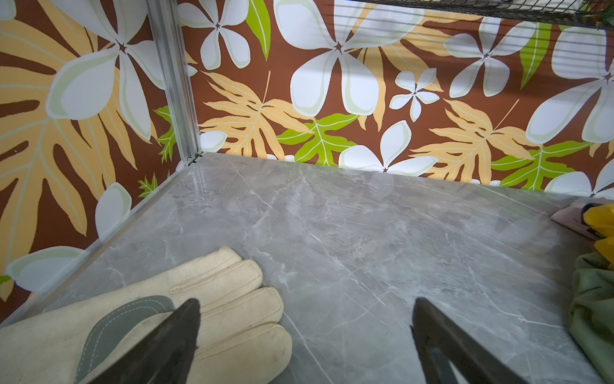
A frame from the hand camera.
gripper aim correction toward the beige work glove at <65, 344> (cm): 19.7 to the left, then 9.8 down
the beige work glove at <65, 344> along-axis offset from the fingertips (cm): 4.6
